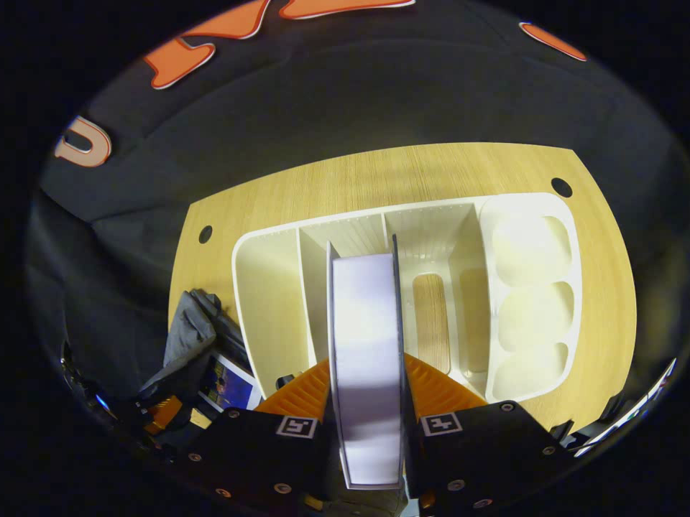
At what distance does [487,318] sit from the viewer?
0.520 ft

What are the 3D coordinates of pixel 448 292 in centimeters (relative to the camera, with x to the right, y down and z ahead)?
(14.9, 5.5, 30.4)

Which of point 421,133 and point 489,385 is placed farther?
point 421,133

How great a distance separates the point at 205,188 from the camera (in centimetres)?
52.3

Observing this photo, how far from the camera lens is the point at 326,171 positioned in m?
0.469

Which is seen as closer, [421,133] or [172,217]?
[421,133]

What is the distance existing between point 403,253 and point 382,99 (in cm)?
28.1

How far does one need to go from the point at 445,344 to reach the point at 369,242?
20.1cm

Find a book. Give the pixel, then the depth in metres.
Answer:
(366, 345), 0.109 metres

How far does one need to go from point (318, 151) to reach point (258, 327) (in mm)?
394

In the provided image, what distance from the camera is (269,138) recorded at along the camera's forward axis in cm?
37.2

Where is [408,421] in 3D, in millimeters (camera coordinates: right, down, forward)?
(24, 75, 69)

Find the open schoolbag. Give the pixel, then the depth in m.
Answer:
(191, 334), 0.386 m

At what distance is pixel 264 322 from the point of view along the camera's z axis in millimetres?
265

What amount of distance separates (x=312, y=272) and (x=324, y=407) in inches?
6.22

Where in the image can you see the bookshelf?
[404, 287]

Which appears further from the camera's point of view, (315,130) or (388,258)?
(315,130)

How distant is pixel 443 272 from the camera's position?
31.2 centimetres

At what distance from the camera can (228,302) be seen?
1.443 ft

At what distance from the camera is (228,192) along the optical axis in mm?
555
